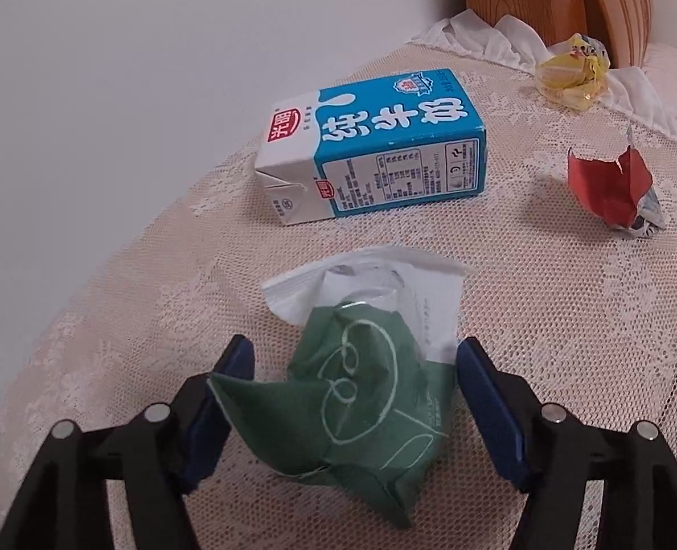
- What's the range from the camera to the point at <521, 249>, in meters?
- About 0.141 m.
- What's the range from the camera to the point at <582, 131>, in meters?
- About 0.171 m.
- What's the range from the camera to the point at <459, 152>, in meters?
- About 0.139 m.
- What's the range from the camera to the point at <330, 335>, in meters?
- About 0.093 m.
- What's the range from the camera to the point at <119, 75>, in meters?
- About 0.151 m.
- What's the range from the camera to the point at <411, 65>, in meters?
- About 0.254 m.
